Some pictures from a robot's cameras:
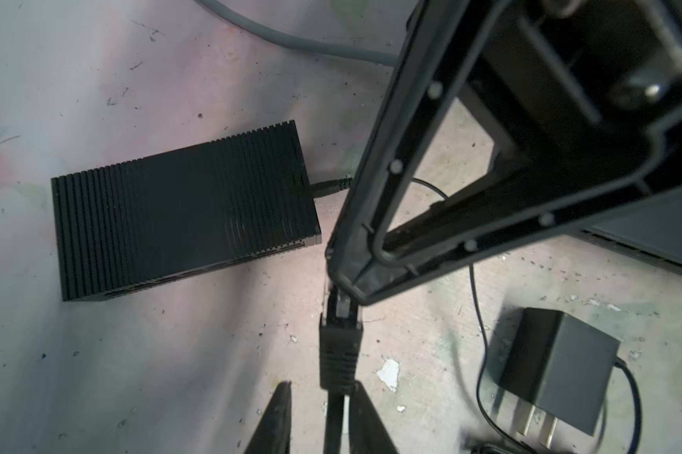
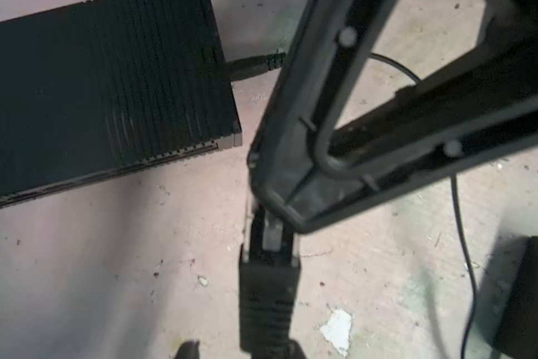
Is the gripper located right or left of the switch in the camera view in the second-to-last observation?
Right.

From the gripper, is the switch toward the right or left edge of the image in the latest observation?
Left.

